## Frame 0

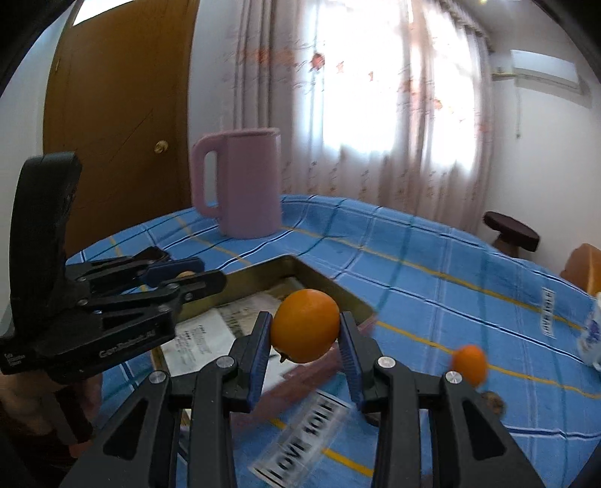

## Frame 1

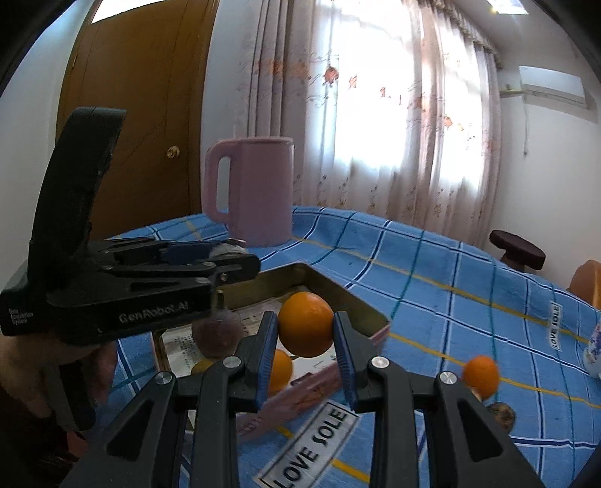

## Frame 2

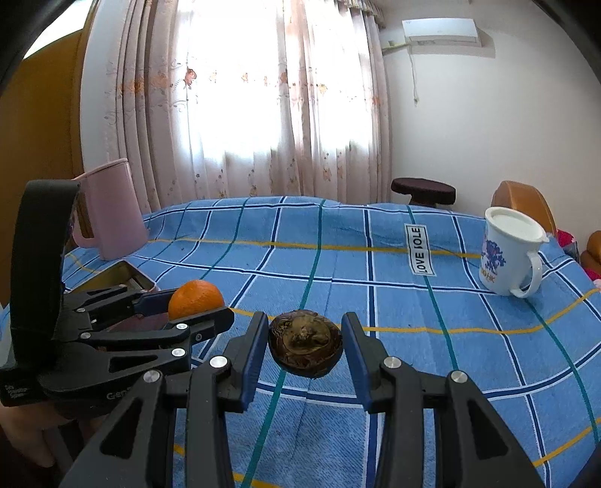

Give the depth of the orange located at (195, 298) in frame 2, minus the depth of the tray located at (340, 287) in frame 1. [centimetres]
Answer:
-10
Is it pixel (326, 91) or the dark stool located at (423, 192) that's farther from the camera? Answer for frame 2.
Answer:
dark stool located at (423, 192)
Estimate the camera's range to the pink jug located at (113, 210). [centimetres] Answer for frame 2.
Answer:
36
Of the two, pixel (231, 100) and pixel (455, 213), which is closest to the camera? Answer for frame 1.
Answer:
pixel (231, 100)
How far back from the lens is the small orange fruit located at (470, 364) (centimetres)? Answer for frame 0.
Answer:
15
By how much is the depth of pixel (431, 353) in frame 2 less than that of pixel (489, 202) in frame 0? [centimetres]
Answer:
157
